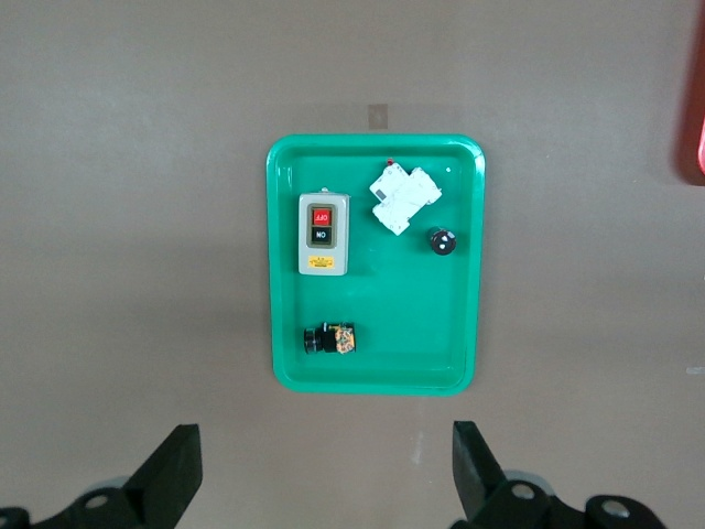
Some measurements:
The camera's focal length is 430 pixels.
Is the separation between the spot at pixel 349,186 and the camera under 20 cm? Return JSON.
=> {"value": false}
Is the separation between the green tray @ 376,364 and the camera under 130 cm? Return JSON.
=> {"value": true}
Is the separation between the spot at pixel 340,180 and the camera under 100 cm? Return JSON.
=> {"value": true}
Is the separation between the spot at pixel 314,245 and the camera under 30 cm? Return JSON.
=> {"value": false}
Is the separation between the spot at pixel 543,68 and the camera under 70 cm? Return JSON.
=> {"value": true}
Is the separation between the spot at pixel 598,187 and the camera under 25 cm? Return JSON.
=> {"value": false}
